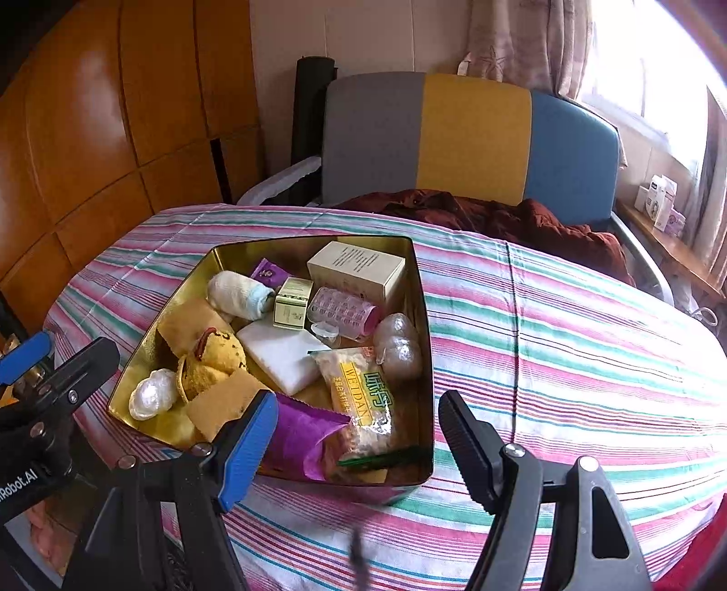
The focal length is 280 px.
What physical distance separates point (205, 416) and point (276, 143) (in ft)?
4.86

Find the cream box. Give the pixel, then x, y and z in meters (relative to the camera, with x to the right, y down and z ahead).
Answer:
(359, 268), at (0.003, -0.049, 0.281)

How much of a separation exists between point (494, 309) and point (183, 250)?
0.55 meters

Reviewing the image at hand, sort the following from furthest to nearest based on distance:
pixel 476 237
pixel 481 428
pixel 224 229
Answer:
pixel 224 229 → pixel 476 237 → pixel 481 428

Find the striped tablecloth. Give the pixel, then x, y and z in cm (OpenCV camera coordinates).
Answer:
[568, 318], at (28.5, 0.2, 29.7)

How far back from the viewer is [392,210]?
65.1cm

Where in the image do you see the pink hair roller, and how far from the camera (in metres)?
(341, 312), 0.271 metres

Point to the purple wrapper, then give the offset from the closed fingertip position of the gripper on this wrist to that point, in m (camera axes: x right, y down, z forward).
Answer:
[305,432], offset (-0.034, 0.038, 0.037)

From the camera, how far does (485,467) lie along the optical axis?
0.217 feet

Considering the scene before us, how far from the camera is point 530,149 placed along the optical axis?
0.66m

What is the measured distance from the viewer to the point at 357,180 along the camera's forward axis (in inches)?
37.64

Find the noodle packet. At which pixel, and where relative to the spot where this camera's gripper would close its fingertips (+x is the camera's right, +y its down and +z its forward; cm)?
[364, 391], offset (0.4, 1.9, 7.5)

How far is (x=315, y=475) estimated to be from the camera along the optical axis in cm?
16.6

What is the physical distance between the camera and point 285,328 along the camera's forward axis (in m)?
0.27

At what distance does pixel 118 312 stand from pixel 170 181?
762mm

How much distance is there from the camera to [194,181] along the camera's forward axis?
0.93 meters

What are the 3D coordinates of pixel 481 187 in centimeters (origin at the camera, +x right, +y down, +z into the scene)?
(42.0, -43.5, 79.8)

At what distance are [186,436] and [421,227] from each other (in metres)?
0.45

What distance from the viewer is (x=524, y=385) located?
9.22 inches

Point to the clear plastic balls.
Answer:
(398, 348)

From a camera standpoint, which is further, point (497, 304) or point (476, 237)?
point (476, 237)

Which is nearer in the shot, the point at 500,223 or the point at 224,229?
the point at 224,229

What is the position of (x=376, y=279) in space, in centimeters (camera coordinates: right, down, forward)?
(1.9, -3.7, 26.8)
